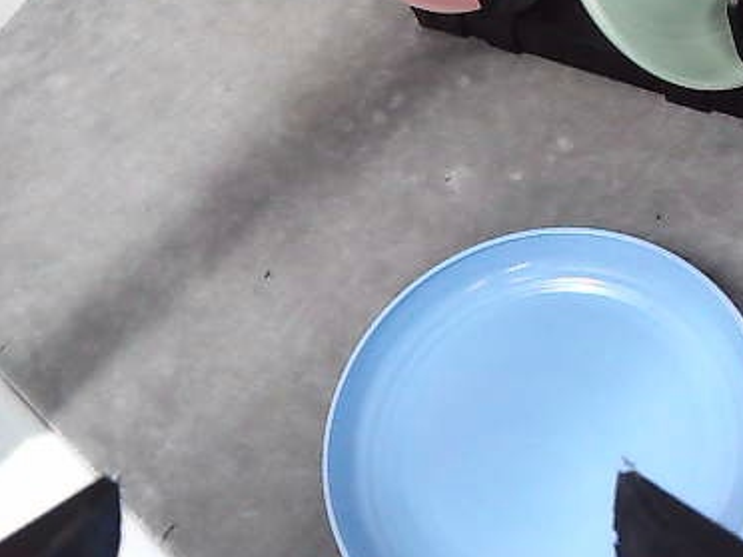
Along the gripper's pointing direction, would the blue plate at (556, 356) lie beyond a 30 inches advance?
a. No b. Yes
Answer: a
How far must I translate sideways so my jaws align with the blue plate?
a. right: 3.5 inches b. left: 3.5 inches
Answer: a
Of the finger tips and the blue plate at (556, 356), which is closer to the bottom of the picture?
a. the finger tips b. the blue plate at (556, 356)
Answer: a
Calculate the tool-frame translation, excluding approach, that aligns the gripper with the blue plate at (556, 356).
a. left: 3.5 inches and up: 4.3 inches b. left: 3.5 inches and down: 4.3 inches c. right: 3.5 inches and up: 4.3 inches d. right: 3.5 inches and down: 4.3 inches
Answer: d
